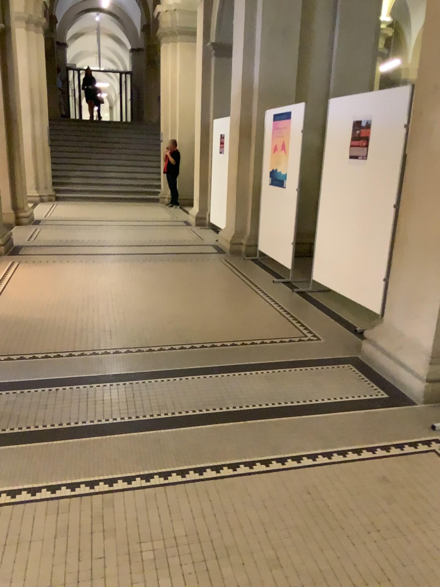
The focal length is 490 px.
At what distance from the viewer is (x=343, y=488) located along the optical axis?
2160 millimetres

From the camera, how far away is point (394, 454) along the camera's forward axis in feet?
7.90

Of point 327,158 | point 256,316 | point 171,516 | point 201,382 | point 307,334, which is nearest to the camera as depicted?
point 171,516

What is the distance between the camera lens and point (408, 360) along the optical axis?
10.2 feet

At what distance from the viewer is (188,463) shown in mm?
2271

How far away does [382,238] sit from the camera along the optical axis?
158 inches

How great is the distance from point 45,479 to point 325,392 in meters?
1.70

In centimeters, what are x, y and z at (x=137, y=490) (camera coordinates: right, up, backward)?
(-35, -87, -208)

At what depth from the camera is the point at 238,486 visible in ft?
7.01

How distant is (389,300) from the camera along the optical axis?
11.0 feet

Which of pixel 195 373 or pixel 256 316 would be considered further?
pixel 256 316

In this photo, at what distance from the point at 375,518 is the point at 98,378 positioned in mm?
1830

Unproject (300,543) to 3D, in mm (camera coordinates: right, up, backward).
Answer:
(308, -973, -1847)

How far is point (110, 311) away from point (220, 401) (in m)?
1.77

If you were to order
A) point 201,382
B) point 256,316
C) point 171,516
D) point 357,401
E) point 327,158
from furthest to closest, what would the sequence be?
point 327,158 → point 256,316 → point 201,382 → point 357,401 → point 171,516

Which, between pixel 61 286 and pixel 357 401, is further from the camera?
pixel 61 286

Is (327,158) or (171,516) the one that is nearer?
(171,516)

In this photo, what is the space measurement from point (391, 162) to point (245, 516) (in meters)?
3.00

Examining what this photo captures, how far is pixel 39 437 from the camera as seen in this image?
7.89 ft

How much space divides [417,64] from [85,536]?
3.10 m

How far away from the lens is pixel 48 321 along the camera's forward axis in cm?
404

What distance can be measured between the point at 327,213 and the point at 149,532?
12.1 ft

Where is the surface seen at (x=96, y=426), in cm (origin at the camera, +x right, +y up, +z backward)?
(-64, -73, -254)
